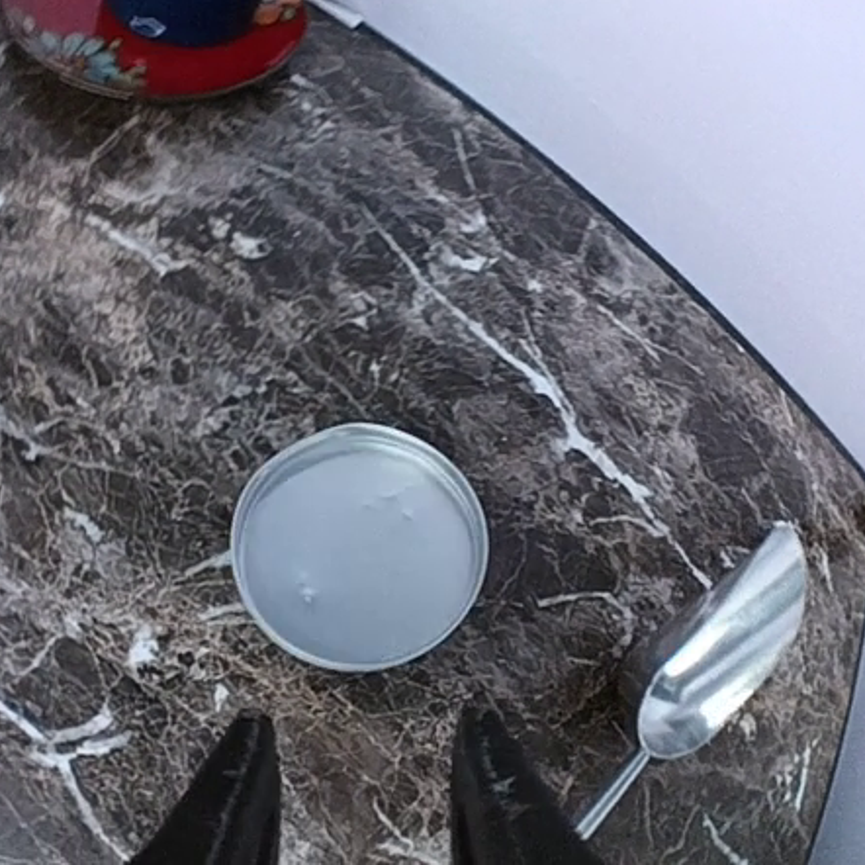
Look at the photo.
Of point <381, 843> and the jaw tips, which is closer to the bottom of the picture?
point <381, 843>

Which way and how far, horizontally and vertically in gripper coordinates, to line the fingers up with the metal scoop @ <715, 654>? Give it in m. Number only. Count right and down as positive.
+0.144, +0.110

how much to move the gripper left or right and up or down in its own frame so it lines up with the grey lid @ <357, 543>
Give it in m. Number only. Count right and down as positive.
-0.003, +0.061

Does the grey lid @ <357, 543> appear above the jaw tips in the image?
yes

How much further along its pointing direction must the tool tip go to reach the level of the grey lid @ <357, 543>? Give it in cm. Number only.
12.8

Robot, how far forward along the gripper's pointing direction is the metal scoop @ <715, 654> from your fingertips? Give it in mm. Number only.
106

